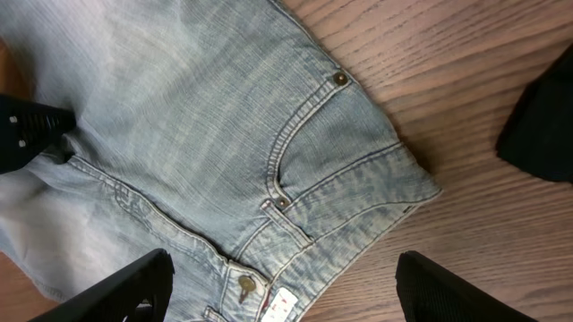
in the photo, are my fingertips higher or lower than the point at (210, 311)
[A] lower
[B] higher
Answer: B
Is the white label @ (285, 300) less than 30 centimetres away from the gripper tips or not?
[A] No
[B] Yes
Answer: B
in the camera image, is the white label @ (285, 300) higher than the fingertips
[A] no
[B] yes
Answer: A
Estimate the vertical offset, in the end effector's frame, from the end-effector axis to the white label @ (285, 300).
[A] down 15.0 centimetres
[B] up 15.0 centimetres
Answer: A
